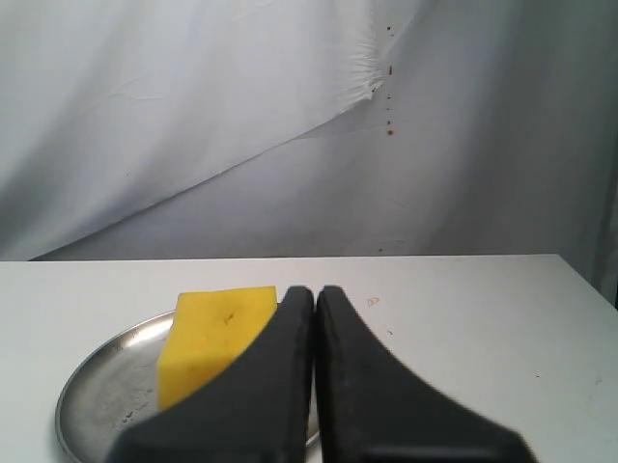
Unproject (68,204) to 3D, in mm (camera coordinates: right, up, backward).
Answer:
(-443, 16, -886)

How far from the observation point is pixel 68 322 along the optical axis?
57.3 centimetres

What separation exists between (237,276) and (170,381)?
0.936 feet

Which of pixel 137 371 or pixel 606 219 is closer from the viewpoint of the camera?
pixel 137 371

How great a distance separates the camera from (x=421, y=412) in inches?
2.51

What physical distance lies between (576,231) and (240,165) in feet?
2.155

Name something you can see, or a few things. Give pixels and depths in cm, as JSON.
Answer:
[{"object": "plate", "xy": [87, 386], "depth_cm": 45.1}]

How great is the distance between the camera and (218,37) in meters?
0.801

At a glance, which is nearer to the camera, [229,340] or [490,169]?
[229,340]

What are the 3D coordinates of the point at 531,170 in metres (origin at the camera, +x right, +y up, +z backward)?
(0.413, 0.078, -0.885)

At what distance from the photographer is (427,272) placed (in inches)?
25.97

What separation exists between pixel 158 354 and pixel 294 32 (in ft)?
1.837

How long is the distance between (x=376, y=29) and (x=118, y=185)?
0.534m

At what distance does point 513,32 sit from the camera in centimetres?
80.1

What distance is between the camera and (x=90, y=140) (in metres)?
0.848

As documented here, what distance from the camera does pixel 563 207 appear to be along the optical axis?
0.910 m

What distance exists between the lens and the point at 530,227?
92.6 centimetres

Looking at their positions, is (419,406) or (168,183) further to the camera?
(168,183)
